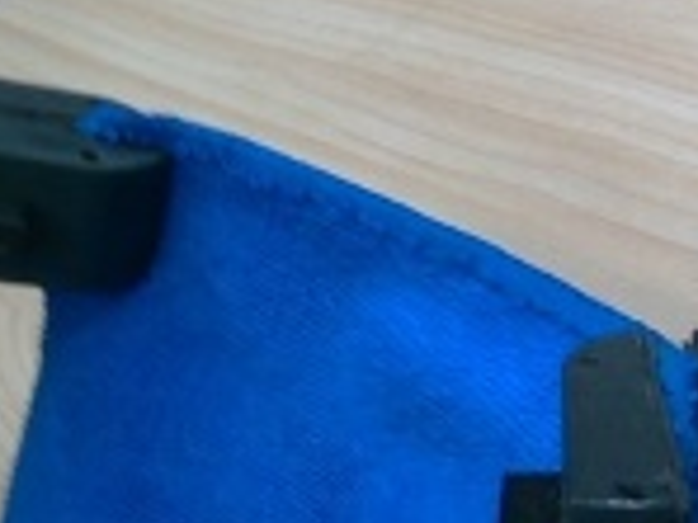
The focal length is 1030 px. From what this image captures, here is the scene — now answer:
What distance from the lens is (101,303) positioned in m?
0.169

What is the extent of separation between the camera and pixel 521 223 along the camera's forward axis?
0.292 m

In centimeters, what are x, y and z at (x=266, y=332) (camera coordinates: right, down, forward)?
(-1.1, 1.0, 15.4)

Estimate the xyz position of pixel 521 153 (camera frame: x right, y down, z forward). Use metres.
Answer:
(0.053, -0.033, 0.315)

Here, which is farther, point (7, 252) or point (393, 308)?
point (7, 252)

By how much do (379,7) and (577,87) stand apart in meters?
0.104

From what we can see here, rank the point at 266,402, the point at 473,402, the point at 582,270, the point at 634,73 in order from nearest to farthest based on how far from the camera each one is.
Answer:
the point at 473,402 < the point at 266,402 < the point at 582,270 < the point at 634,73

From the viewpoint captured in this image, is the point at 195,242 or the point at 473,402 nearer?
the point at 473,402

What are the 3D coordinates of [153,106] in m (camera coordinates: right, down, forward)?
(-0.067, -0.055, 0.402)

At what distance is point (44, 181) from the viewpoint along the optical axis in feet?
0.512

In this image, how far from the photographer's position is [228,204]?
15.9 centimetres

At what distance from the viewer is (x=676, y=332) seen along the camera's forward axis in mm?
246

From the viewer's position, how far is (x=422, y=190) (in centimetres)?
31.7

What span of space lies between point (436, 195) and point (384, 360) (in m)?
0.180

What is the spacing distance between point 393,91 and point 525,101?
0.050 metres

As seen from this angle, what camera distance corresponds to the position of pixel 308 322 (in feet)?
0.497

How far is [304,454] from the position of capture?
5.92 inches

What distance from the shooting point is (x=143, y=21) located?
452 mm

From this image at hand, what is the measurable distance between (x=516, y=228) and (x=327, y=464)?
0.516 feet

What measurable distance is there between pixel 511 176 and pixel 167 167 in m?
0.164

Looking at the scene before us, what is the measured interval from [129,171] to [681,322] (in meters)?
0.147

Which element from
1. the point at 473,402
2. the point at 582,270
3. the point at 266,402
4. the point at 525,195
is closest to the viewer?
the point at 473,402
